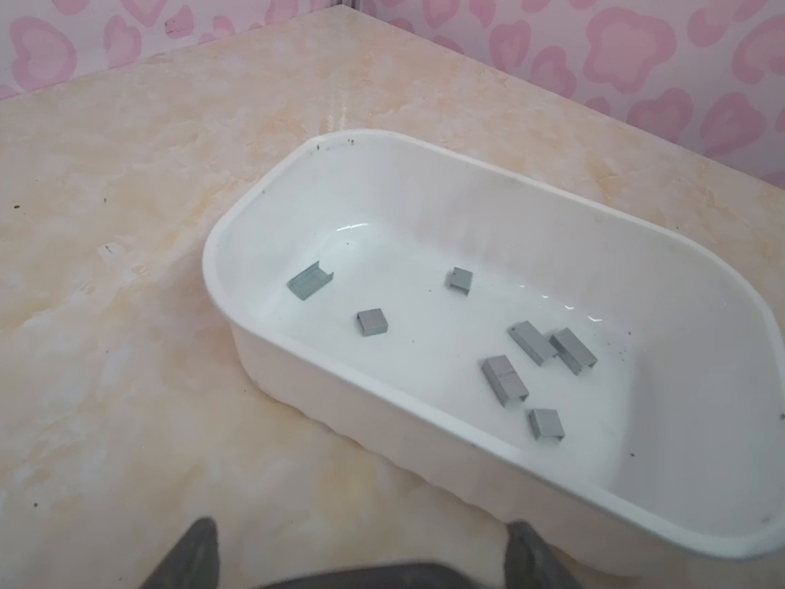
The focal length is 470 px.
**Question:** Advance the TCP 14 cm along its approach direction: would it remain short of the white tray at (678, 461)?
**Answer:** No

**Question:** Tell me whether the white tray is left or right of the end effector.
**Answer:** right

